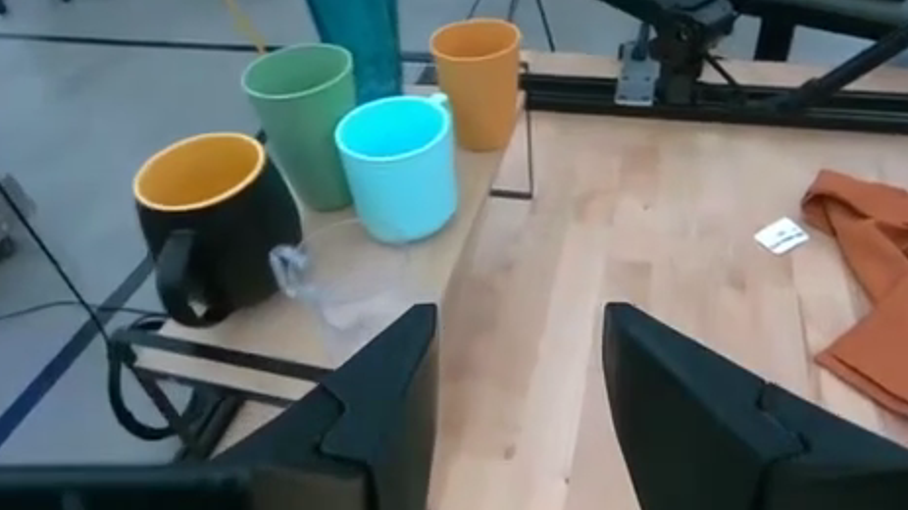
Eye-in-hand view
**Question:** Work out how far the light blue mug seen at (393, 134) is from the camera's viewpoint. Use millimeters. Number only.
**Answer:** 502

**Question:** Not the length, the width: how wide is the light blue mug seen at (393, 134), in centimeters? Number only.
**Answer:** 8.1

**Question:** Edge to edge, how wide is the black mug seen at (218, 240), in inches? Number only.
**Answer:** 3.8

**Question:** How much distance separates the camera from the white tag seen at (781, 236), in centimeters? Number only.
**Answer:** 67.7

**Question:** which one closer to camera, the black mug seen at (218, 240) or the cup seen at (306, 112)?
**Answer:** black mug

